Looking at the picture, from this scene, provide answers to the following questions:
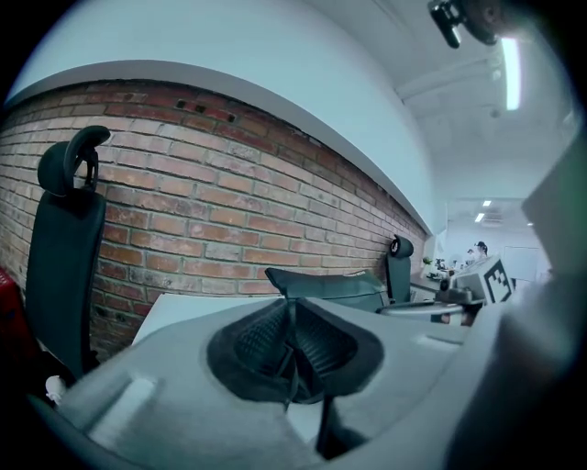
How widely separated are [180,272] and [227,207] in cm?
25.4

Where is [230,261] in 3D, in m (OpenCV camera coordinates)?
(-0.205, 0.095, 0.430)

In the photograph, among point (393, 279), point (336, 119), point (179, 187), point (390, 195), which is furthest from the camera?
point (390, 195)

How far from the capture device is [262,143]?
451 mm

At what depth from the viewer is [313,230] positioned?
1.946ft

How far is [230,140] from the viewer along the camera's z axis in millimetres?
396

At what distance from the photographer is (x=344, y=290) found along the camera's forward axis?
0.782ft

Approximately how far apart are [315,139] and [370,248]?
73.0 cm

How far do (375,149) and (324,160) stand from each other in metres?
0.293

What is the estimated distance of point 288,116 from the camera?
412 mm

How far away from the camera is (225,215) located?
1.355ft

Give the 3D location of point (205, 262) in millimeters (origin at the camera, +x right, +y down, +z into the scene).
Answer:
(-274, 96, 391)

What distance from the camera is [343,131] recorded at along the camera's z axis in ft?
1.515

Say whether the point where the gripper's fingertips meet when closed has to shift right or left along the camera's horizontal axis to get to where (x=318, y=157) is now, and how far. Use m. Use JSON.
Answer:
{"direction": "right", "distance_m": 0.110}

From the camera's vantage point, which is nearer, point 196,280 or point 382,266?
point 196,280

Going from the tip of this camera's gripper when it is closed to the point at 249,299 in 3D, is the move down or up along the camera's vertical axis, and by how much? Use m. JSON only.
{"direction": "down", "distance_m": 0.192}

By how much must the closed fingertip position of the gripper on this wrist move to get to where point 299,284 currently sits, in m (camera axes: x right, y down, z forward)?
(0.002, 0.023, 0.087)

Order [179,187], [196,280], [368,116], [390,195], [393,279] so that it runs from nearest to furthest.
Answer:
[179,187], [196,280], [368,116], [393,279], [390,195]

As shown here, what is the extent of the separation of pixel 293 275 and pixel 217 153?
44.0 cm

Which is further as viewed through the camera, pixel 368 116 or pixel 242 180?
pixel 368 116

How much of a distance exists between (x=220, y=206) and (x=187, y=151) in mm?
208

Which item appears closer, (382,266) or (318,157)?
(318,157)

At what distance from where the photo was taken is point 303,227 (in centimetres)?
56.4

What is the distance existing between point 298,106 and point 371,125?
0.492 m

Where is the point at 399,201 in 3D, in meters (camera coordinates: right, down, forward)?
(0.855, -0.250, 0.936)

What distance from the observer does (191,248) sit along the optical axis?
0.366 m

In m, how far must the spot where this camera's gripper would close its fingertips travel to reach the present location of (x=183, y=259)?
0.420
